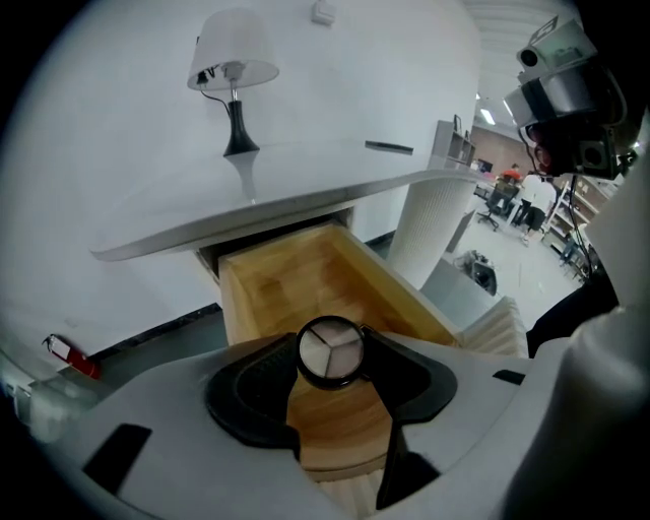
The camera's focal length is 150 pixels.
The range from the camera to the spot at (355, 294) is 30 centimeters.
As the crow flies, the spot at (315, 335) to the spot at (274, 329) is 19 centimeters.
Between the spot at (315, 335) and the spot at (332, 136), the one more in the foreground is the spot at (315, 335).
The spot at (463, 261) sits 158 centimeters from the camera.
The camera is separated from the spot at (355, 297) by 30 centimeters.
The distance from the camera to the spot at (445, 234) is 62 centimeters.
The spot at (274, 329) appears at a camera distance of 25 centimeters.
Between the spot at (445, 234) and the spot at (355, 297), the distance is 62 centimeters.
